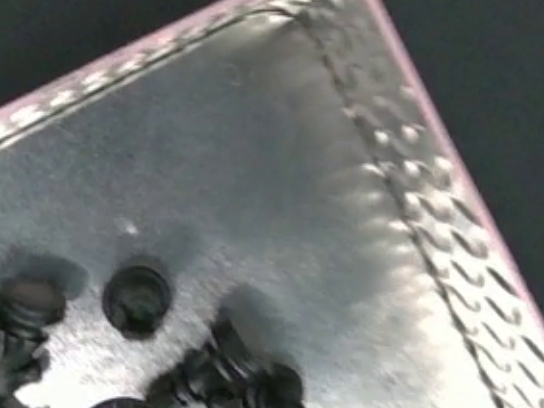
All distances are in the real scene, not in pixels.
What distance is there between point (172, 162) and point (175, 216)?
1.4 cm

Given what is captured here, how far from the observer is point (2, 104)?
0.187 m

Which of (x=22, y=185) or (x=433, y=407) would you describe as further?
(x=433, y=407)

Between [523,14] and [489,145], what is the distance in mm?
38

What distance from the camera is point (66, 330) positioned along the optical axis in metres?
0.189

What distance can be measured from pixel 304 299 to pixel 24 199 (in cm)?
7.8

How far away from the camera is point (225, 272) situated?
0.198 meters

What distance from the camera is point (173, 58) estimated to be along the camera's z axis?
0.632 ft

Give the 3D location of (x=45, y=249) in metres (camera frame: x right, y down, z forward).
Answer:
(-0.058, 0.011, 0.187)

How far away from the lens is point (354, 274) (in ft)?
0.675

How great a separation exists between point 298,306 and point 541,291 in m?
0.070

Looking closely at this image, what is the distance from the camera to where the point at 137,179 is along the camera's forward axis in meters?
0.192

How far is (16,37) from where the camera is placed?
0.613 feet

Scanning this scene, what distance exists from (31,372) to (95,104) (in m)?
0.069

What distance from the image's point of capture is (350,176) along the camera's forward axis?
8.05 inches

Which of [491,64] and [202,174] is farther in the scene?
[491,64]

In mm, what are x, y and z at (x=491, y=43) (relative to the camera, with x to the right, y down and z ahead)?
(60, -44, 216)

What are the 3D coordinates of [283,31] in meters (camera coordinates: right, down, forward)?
(0.003, -0.045, 0.199)

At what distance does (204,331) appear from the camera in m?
0.197

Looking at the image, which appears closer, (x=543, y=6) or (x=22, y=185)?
(x=22, y=185)

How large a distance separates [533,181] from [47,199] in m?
0.133
